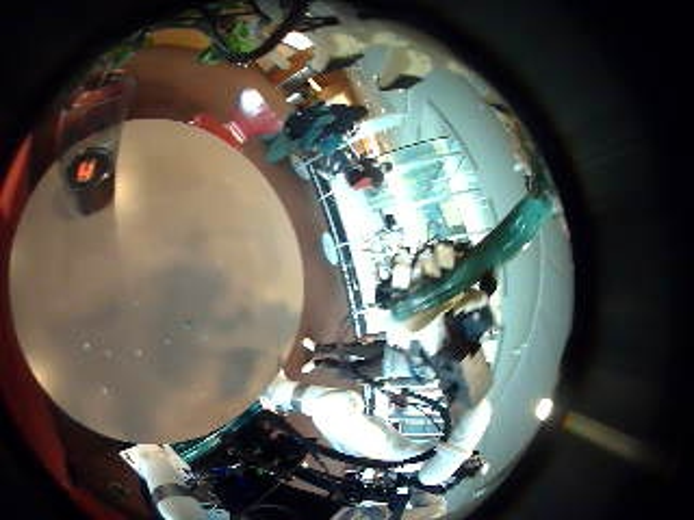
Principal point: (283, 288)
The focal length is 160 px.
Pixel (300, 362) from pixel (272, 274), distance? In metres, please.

My estimate is 1.513 metres.

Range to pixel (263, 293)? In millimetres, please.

Depth: 488 millimetres.

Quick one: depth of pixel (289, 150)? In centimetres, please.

I'd estimate 176.3 centimetres.

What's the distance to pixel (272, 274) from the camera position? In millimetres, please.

Roughly 529 millimetres from the viewpoint.

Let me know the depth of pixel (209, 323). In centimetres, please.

I'd estimate 34.9 centimetres.

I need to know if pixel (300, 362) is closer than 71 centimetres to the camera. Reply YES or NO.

NO

